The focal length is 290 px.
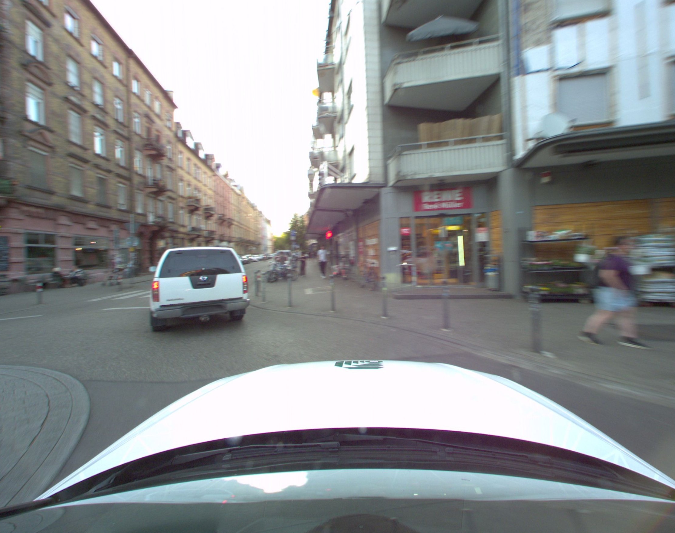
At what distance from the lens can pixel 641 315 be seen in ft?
17.2

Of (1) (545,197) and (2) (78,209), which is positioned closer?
(1) (545,197)

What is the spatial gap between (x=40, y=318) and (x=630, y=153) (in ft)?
52.4

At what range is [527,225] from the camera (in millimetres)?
7075

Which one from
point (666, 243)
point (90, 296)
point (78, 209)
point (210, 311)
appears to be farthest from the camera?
point (78, 209)

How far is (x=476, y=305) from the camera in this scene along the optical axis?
6.91 metres

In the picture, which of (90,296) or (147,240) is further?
(147,240)

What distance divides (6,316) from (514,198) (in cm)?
1531

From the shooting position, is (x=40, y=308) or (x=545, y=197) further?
(x=40, y=308)

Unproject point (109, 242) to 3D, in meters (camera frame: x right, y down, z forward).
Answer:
(-16.57, -1.81, 22.54)

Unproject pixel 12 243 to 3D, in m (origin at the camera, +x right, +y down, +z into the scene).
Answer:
(-15.44, -1.10, 15.00)

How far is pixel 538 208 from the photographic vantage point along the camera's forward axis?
7382 mm

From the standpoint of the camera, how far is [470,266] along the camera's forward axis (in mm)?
10260

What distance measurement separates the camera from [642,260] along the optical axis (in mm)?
5817

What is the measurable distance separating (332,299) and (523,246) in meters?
5.53

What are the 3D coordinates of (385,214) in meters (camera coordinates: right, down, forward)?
(1.63, -1.74, 9.60)

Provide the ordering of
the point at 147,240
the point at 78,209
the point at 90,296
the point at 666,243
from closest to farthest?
the point at 666,243
the point at 90,296
the point at 78,209
the point at 147,240

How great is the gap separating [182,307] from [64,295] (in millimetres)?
13248

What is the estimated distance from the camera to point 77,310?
32.6ft

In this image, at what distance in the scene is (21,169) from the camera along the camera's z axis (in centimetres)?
1546

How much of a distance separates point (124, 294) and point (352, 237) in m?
11.0

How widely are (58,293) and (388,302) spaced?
17.0 metres

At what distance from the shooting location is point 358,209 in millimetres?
13529
